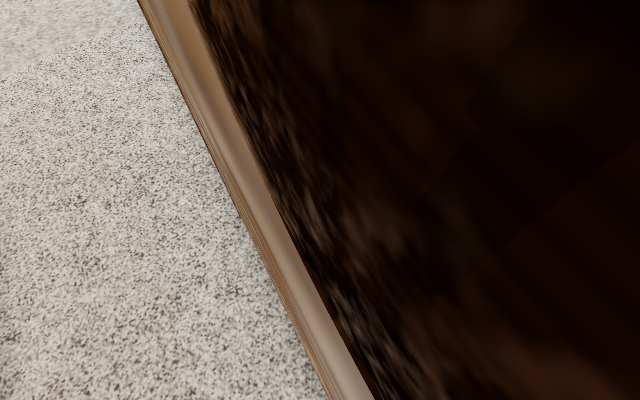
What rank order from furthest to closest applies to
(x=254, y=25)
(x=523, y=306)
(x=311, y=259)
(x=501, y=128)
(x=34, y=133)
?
(x=34, y=133) > (x=311, y=259) > (x=254, y=25) > (x=523, y=306) > (x=501, y=128)

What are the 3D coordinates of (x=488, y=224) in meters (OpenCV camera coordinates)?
(0.056, 0.008, 0.111)

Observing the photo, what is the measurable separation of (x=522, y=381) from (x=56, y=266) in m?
0.779

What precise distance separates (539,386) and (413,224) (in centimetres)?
7.8

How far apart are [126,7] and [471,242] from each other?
4.330 feet

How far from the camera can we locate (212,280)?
625mm

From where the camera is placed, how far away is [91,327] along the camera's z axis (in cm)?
58.4

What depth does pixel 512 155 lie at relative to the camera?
90mm

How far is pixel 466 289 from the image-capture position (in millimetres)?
142

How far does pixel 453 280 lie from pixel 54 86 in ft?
3.666

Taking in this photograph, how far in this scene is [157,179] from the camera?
73.8cm

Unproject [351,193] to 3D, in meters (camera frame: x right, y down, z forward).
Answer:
(0.021, -0.004, 0.221)

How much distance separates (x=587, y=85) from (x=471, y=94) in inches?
1.19

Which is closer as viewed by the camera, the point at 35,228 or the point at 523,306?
the point at 523,306

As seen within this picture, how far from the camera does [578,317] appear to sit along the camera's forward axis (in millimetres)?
94

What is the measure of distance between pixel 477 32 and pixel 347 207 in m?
0.167

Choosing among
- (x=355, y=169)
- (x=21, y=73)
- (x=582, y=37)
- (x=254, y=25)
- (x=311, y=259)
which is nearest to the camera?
(x=582, y=37)

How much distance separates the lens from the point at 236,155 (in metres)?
0.031

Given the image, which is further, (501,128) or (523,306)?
(523,306)

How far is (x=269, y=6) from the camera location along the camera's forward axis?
8.24 inches

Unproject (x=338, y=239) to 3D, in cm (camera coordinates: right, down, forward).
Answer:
(1.7, 3.7, 30.9)

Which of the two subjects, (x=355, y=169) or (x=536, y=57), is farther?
(x=355, y=169)

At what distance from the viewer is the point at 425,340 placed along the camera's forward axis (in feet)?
0.704
